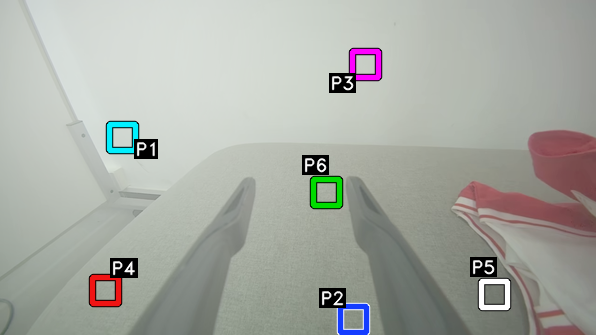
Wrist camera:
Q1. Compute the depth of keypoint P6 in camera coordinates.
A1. Approximately 33.5 cm.

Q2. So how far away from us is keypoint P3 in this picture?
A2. Depth: 58.5 cm.

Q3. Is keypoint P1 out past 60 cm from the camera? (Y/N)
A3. Y

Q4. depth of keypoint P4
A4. Estimated at 23.6 cm.

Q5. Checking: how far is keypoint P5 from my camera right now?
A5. Depth: 19.9 cm.

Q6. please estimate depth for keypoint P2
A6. Keypoint P2 sits about 19.5 cm away.

